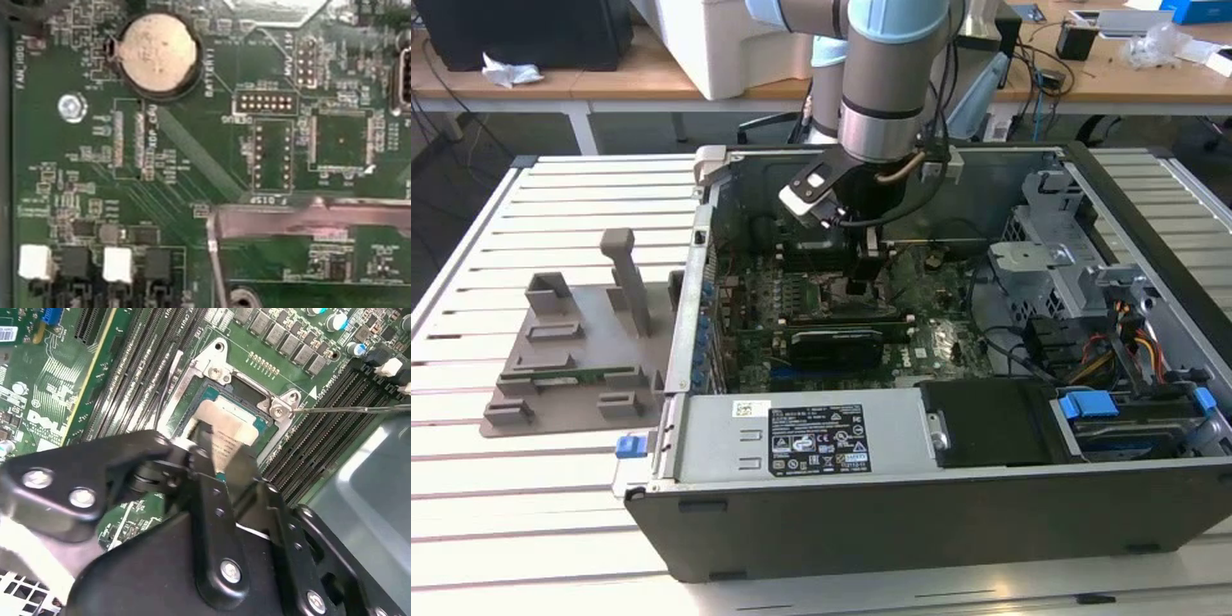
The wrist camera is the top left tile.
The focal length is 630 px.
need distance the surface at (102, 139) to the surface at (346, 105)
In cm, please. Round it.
7

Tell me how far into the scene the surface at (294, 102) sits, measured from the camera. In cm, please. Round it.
17

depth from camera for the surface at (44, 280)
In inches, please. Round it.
6

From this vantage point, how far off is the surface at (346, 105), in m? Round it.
0.17

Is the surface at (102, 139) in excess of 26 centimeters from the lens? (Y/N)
N

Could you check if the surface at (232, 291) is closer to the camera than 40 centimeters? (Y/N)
Y

